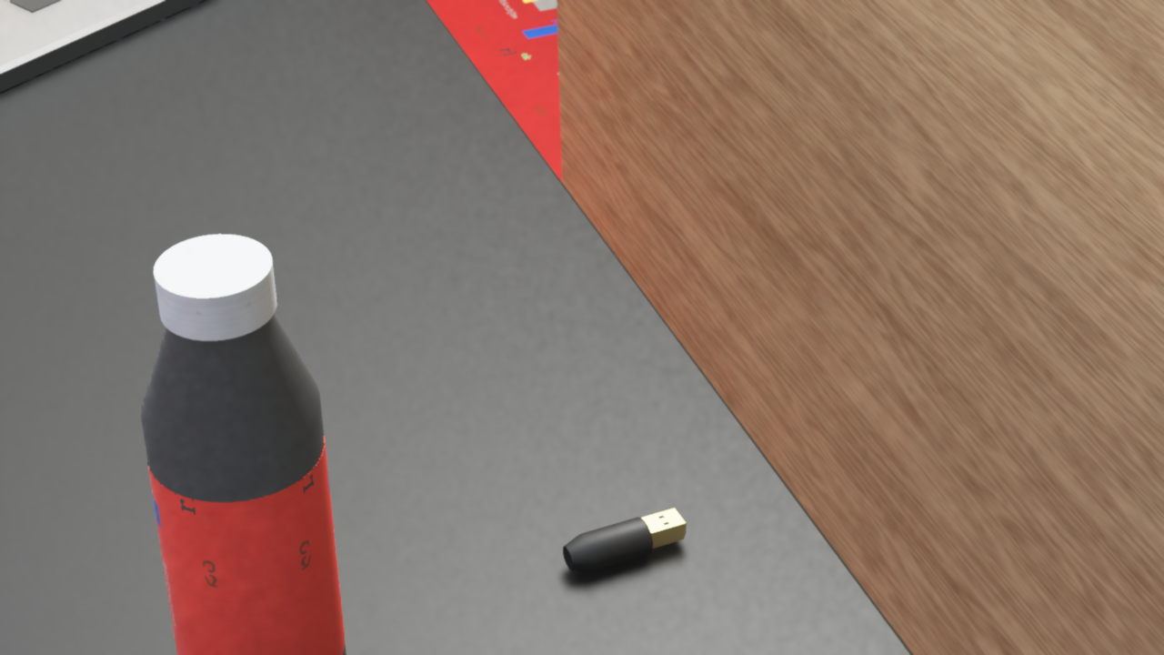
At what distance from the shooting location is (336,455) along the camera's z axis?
0.781 metres

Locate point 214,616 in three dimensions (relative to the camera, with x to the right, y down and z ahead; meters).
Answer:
(-0.099, 0.078, 0.646)

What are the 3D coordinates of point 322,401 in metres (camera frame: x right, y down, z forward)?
(-0.087, 0.025, 0.806)

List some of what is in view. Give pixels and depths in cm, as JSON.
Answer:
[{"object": "plug", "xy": [623, 540], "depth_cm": 72.6}]

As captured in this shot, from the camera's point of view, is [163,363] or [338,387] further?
[338,387]

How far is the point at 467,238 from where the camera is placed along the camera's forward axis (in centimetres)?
89.0

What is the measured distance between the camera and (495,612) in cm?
71.4

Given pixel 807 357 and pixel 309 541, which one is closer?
pixel 309 541

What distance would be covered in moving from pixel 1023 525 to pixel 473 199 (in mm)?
371

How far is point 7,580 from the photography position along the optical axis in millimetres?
731

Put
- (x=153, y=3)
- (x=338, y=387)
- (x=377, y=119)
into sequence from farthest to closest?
(x=153, y=3)
(x=377, y=119)
(x=338, y=387)

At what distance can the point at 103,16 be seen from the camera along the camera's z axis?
1.021 meters

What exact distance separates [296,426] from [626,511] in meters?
0.161

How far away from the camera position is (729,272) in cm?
144.7

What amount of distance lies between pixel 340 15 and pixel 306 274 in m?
0.208

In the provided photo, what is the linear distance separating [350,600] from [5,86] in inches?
14.41

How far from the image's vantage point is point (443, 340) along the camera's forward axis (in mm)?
834

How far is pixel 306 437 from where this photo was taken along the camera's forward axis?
0.627 metres
